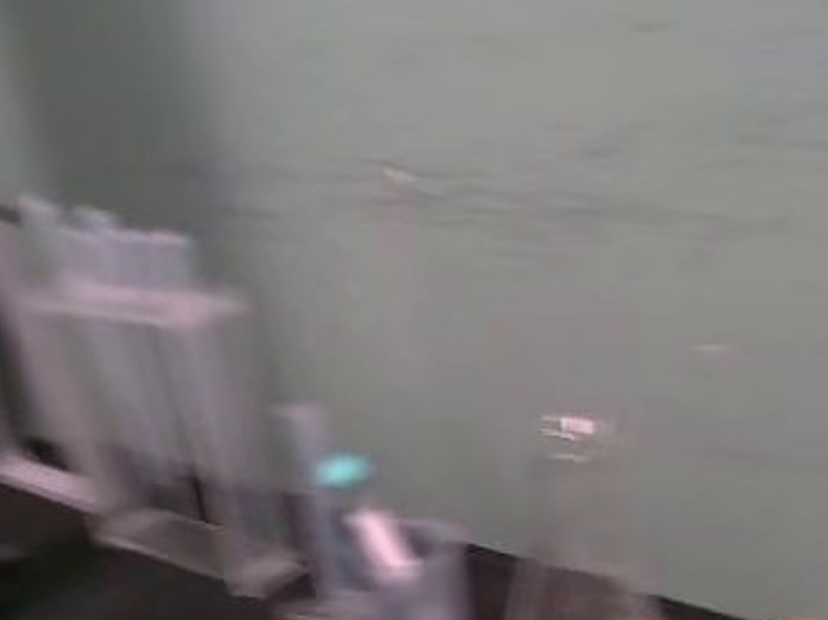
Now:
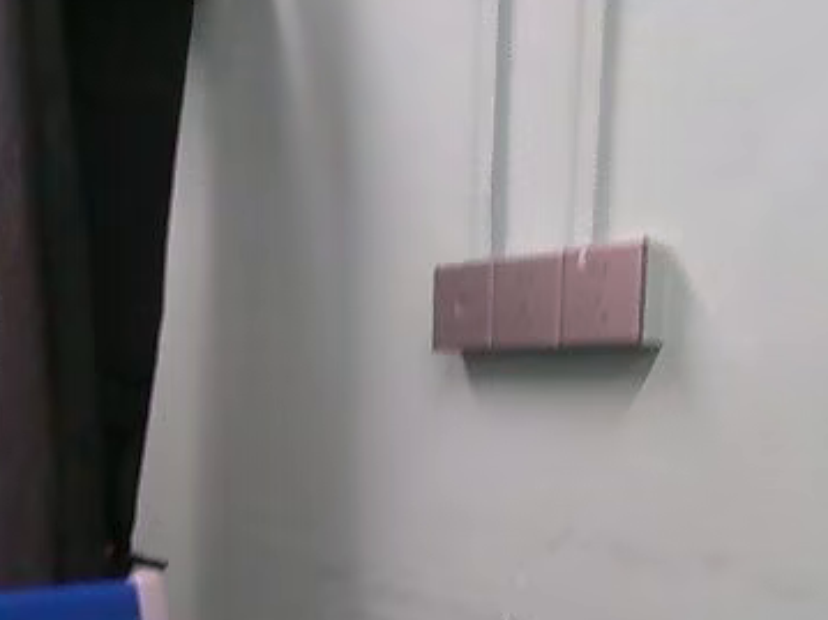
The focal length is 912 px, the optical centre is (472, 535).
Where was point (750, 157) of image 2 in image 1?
out of view
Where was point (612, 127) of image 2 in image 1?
out of view
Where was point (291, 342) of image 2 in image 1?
out of view
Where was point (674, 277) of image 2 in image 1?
out of view
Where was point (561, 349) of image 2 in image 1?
out of view
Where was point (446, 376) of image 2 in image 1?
out of view
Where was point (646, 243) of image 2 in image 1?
out of view
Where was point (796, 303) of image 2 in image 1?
out of view
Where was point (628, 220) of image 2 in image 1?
out of view
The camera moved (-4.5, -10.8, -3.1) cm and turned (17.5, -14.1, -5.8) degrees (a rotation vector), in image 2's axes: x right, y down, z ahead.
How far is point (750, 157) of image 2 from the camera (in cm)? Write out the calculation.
In image 1: out of view, so can't triangulate
Depth ~ 66.1 cm
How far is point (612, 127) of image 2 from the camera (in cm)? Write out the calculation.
In image 1: out of view, so can't triangulate
Depth ~ 75.1 cm
